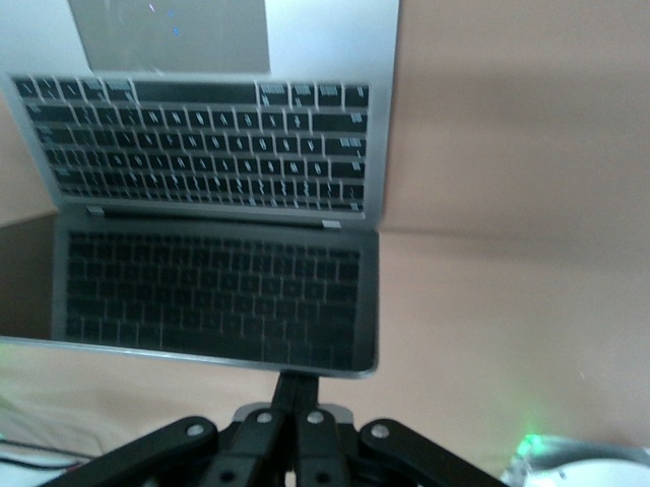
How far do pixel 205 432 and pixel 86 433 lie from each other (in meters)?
0.68

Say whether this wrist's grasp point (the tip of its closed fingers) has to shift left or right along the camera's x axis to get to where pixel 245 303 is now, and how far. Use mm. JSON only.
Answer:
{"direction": "left", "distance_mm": 39}

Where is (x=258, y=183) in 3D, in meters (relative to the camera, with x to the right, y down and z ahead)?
(-0.057, -0.051, 0.324)

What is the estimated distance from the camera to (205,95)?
287 mm

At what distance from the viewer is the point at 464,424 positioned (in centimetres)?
49.0

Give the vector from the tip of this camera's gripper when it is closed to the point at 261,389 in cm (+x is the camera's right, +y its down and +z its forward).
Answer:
(-7.3, 12.4, 33.6)

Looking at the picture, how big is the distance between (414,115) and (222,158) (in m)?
0.15

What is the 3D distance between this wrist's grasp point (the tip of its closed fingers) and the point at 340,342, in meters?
0.04

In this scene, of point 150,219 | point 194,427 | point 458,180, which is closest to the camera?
point 194,427

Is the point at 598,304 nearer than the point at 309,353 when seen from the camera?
No

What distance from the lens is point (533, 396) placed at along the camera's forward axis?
44.4 centimetres

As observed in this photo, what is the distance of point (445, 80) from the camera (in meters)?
0.27

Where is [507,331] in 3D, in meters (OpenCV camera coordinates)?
(0.181, 0.087, 0.393)

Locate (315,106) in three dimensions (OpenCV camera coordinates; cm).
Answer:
(-0.9, -10.0, 28.2)

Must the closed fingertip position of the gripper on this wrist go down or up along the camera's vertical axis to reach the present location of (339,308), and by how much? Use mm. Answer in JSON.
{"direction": "up", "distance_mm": 23}

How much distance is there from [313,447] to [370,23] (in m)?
0.25

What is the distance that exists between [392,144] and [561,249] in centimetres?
17.3

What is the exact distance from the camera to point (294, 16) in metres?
0.25

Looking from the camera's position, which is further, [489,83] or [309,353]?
[489,83]

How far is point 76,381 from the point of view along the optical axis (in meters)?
0.55

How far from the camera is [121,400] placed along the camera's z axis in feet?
1.83

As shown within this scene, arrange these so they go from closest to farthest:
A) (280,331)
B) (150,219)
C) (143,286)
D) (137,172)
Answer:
(280,331)
(143,286)
(137,172)
(150,219)

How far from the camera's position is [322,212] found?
1.095 ft

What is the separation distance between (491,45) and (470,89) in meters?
0.03

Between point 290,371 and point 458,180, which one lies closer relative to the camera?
point 290,371

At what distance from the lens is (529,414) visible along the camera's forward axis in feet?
1.52

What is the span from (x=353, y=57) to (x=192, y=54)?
113 mm
